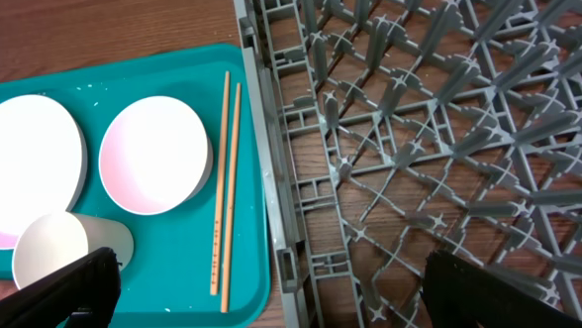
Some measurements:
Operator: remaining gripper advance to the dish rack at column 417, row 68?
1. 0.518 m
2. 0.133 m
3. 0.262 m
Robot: 3
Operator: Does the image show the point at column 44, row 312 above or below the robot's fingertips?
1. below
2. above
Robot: 1
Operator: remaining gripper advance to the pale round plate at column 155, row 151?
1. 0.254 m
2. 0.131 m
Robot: 1
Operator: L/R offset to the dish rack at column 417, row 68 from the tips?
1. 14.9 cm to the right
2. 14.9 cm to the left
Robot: 1
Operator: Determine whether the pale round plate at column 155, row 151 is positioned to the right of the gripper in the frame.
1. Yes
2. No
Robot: 2
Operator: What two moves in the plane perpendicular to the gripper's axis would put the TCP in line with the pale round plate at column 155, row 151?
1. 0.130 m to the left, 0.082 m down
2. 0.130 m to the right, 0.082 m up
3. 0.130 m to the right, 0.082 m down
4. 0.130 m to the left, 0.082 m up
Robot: 1
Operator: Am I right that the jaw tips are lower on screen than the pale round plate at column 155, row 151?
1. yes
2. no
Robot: 1
